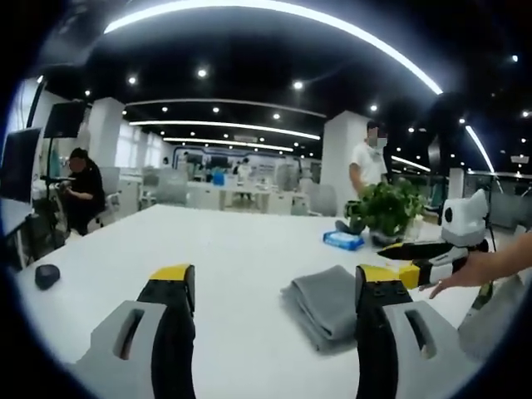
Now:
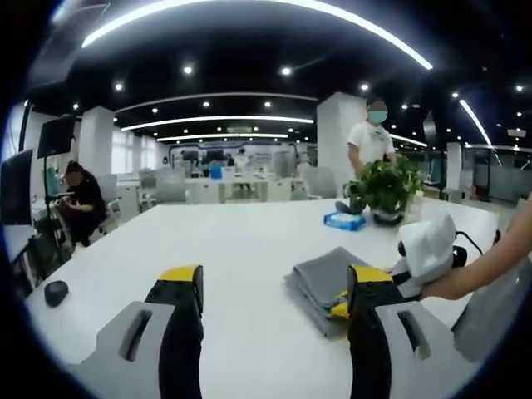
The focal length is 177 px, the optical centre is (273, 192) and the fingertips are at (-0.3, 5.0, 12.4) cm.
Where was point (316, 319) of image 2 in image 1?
[311, 333]
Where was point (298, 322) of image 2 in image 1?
[293, 335]
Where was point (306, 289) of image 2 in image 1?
[303, 304]
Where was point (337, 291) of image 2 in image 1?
[333, 310]
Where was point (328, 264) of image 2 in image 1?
[326, 281]
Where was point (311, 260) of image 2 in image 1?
[309, 275]
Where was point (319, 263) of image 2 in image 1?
[318, 279]
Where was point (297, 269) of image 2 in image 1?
[295, 283]
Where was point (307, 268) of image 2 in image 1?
[306, 282]
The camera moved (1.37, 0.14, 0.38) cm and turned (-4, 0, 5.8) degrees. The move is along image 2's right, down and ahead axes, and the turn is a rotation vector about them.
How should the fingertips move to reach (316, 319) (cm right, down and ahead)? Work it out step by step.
In image 1: (311, 333)
Lens distortion: too large to triangulate
Depth ≈ 23.3 cm
Right of the camera ≈ 7.3 cm
Down from the camera ≈ 21.2 cm
From the fingertips = (right, down, depth) - fingertips = (7.3, 21.2, 23.3) - (-0.3, 5.0, 12.4) = (7.6, 16.2, 10.9) cm
Between the fingers? no
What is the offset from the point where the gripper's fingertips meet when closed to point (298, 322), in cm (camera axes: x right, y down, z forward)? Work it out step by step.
In image 1: (293, 335)
Lens distortion: too large to triangulate
Depth ≈ 22.9 cm
Right of the camera ≈ 4.2 cm
Down from the camera ≈ 21.3 cm
From the fingertips = (right, down, depth) - fingertips = (4.2, 21.3, 22.9) - (-0.3, 5.0, 12.4) = (4.5, 16.3, 10.5) cm
Between the fingers? no
